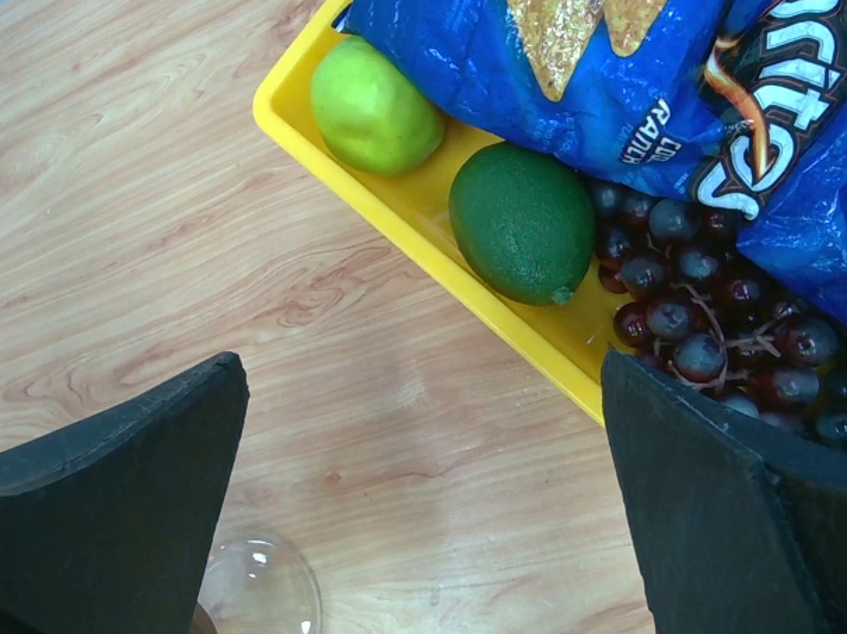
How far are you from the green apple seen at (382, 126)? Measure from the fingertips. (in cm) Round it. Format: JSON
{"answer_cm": 18}
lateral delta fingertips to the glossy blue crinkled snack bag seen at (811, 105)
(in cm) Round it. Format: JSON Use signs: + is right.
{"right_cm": 14}
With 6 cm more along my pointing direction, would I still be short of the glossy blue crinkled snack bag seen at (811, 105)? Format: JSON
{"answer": true}
